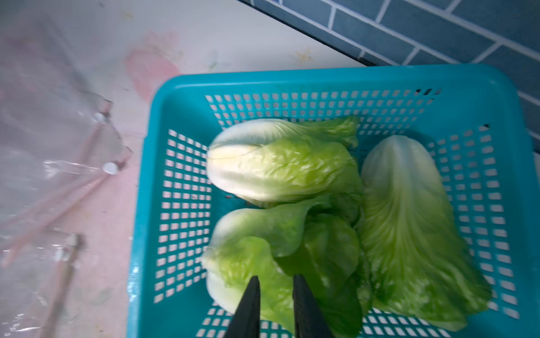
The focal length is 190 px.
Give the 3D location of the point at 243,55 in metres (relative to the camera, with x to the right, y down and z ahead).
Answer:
(-0.049, -0.187, 0.319)

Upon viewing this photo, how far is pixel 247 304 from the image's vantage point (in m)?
0.07

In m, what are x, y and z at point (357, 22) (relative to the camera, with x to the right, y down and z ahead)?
(0.119, -0.199, 0.265)

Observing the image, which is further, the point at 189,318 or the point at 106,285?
the point at 106,285

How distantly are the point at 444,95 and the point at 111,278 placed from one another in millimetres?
475

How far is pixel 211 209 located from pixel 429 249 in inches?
9.60

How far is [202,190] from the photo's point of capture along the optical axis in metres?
0.25

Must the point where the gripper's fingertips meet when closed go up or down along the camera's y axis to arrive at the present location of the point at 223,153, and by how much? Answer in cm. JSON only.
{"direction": "up", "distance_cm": 7.3}

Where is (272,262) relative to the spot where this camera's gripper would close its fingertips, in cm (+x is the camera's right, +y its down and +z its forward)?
(-0.1, 0.7, 4.1)

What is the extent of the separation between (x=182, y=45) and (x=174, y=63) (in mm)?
34

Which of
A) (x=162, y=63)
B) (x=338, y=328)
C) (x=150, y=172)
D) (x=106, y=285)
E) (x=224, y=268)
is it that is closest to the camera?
(x=338, y=328)

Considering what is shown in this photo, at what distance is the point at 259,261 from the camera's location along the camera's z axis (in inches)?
5.56

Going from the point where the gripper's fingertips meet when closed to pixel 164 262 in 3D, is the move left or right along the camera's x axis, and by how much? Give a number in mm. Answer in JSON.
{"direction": "left", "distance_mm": 112}

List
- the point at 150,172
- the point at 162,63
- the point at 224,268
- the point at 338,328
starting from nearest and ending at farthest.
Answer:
1. the point at 338,328
2. the point at 224,268
3. the point at 150,172
4. the point at 162,63

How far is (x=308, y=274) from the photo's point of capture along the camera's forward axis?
0.440 ft

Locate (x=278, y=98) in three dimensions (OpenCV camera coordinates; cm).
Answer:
(0.6, -7.9, 20.8)

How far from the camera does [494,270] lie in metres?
0.17

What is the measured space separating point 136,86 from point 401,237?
1.404ft

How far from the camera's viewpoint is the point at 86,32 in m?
0.35

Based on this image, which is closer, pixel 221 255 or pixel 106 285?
pixel 221 255

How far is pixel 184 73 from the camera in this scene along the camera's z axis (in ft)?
1.06

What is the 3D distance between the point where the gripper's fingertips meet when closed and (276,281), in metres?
0.05

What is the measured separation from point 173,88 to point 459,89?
0.28m

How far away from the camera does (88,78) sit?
13.21 inches

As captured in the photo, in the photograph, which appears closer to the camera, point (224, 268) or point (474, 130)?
point (224, 268)

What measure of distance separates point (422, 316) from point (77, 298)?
42.8 centimetres

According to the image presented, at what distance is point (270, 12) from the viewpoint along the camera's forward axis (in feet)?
1.10
